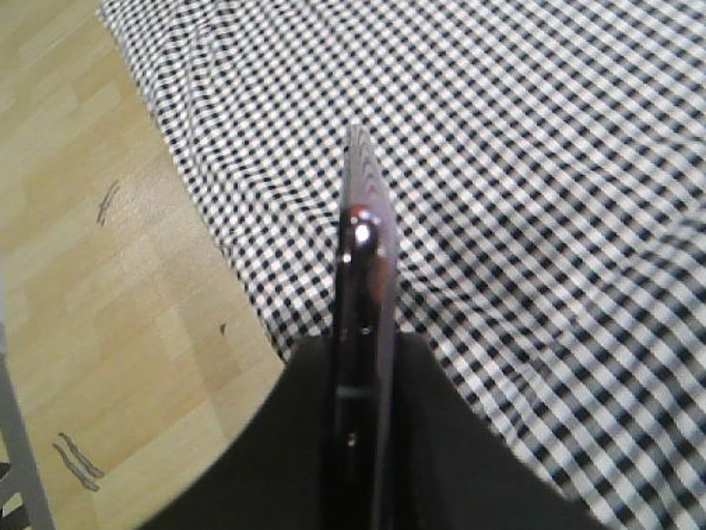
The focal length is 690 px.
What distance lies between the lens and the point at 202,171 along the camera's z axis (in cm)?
91.9

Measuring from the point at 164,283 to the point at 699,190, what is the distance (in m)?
1.23

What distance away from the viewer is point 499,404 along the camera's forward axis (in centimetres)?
55.9

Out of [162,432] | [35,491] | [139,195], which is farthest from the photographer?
[139,195]

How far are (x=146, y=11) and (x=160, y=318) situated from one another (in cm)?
67.0

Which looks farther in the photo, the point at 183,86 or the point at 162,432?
the point at 162,432

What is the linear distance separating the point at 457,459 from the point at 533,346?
0.56 metres

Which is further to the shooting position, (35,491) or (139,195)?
(139,195)

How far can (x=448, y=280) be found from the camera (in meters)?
0.68

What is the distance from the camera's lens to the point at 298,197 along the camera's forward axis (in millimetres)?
815

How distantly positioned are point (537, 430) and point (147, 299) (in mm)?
1233

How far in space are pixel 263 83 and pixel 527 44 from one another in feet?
1.19

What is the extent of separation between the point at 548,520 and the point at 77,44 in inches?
97.74

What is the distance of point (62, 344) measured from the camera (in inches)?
64.55

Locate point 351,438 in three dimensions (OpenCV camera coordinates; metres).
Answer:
(0.000, 0.025, 0.104)

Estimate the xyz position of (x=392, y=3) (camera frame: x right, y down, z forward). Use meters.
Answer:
(0.053, -0.343, 0.887)

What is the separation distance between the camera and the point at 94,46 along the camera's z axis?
7.187 feet

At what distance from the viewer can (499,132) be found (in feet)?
2.39

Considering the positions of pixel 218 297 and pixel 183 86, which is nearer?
pixel 183 86

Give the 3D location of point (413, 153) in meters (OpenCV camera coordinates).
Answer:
(0.069, -0.126, 0.770)

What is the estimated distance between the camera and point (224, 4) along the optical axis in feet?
3.47

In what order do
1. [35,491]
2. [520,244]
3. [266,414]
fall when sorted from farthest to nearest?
[520,244] > [35,491] > [266,414]

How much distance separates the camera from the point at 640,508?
1.473ft
